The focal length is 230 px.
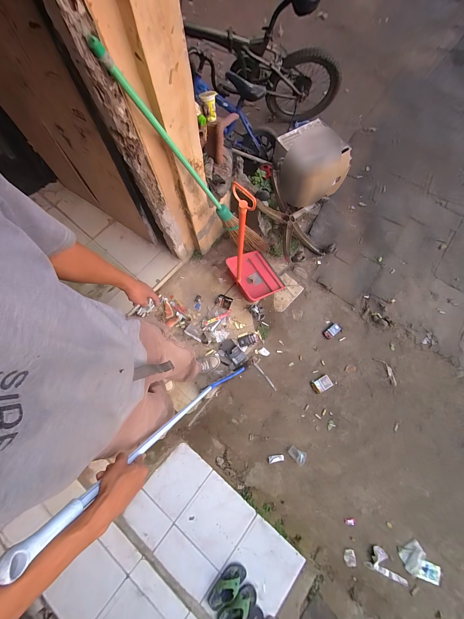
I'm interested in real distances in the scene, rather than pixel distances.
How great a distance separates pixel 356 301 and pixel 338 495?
104.9 cm

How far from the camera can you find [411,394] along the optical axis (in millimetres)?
1267

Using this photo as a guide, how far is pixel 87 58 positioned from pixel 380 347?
1660mm

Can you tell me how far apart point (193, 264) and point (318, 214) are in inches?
35.25

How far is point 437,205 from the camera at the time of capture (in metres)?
1.507

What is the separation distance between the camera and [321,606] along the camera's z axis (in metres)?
1.036

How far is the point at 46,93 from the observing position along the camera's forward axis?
777mm

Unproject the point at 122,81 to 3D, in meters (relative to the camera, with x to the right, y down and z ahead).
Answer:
(-0.269, -0.559, 0.556)

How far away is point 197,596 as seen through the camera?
1016 millimetres

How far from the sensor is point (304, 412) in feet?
4.167

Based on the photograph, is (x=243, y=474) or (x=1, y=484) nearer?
(x=1, y=484)

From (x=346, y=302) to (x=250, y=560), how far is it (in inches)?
55.77

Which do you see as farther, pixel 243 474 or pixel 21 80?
pixel 243 474

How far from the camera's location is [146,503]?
112.5 centimetres

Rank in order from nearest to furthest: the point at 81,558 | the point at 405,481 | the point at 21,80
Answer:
the point at 21,80 → the point at 81,558 → the point at 405,481

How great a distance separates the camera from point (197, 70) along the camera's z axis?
1252 mm

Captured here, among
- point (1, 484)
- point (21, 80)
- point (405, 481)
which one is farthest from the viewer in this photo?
point (405, 481)

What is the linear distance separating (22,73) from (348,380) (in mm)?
1899

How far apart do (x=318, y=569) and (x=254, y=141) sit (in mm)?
2343

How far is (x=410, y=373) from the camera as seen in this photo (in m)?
1.298

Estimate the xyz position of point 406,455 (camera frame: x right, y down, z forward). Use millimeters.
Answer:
(908, 761, 1184)

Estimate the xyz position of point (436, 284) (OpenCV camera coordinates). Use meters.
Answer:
(1.240, -0.149, 1.379)

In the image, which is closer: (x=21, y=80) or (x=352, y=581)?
(x=21, y=80)
